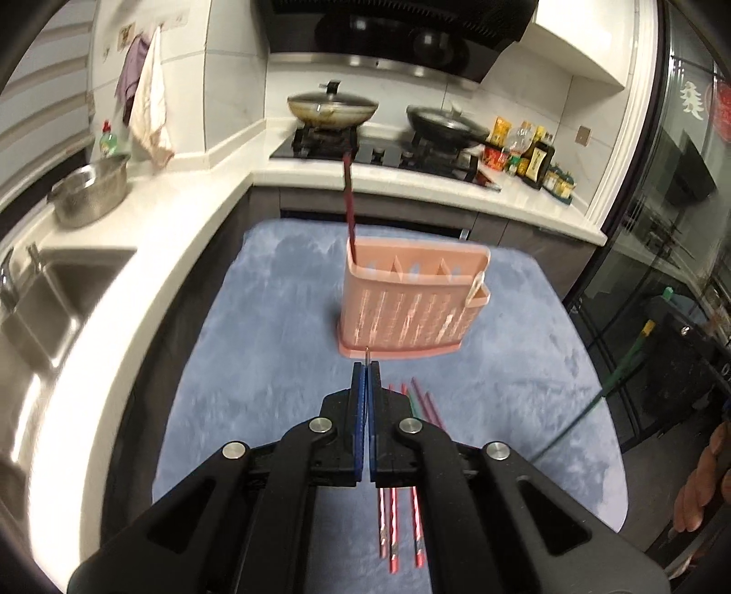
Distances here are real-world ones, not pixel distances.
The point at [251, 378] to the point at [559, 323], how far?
58.2cm

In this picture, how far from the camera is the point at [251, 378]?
33.2cm

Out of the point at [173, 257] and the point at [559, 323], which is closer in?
The point at [173, 257]

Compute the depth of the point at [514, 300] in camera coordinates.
51.9cm

